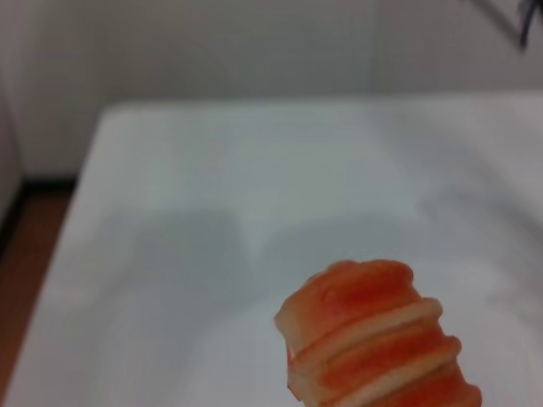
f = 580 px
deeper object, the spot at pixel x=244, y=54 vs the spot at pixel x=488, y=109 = spot at pixel x=244, y=54
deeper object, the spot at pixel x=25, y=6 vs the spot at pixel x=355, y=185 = spot at pixel x=25, y=6
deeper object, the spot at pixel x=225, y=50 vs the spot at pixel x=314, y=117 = spot at pixel x=225, y=50
